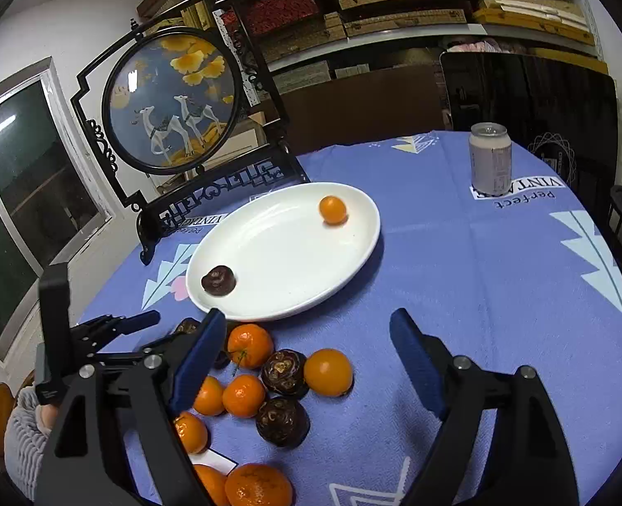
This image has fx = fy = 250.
<question>How far away from the viewer does the spot at pixel <325, 143> sit?
A: 186 cm
B: 68 cm
C: 113 cm
D: 308 cm</question>
<answer>C</answer>
<question>How far away from the viewer does the spot at pixel <505, 344> sit?
A: 7 cm
B: 15 cm</question>
<answer>B</answer>
<question>How far away from the viewer does the spot at pixel <264, 289> sit?
A: 125 cm
B: 59 cm
C: 261 cm
D: 28 cm</question>
<answer>D</answer>
<question>How far away from the viewer does the spot at pixel <167, 109> sit?
A: 12 cm
B: 21 cm
C: 37 cm</question>
<answer>C</answer>
